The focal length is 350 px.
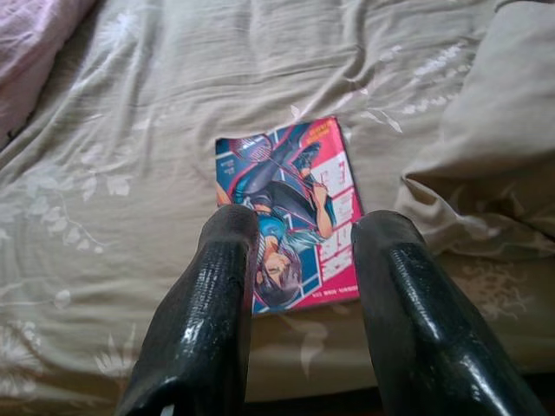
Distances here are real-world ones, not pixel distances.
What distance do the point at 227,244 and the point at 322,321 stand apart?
278 millimetres

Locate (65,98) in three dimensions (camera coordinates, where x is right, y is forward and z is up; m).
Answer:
(-0.324, 0.529, 0.168)

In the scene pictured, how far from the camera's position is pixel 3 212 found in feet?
1.508

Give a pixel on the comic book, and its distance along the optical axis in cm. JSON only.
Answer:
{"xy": [290, 216], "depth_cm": 36.6}

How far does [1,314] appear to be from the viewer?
0.393 meters

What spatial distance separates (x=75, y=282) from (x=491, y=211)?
1.413ft

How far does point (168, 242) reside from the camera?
391 mm

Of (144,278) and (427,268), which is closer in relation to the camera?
(427,268)

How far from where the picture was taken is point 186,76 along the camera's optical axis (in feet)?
1.673

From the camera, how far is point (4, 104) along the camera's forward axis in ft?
1.660

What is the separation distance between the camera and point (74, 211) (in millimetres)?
440

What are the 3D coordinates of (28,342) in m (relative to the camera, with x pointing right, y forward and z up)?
(-0.269, 0.374, -0.146)

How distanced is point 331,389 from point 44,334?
30.9 cm

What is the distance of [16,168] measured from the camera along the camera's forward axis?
1.603 feet

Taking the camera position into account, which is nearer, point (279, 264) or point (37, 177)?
point (279, 264)

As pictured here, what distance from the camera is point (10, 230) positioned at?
444mm

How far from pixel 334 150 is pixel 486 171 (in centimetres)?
16.2

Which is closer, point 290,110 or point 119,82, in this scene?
point 290,110
